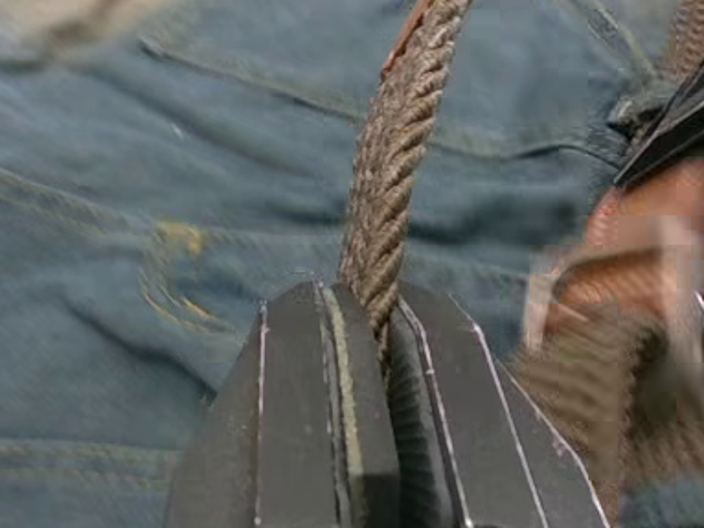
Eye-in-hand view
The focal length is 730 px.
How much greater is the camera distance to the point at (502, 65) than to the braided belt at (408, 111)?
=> 7.8 inches
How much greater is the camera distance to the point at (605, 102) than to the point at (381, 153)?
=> 6.8 inches
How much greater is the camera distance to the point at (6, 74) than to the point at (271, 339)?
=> 8.9 inches
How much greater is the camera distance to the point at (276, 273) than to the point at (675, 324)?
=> 2.2 inches
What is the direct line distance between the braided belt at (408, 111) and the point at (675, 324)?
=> 4.1 inches
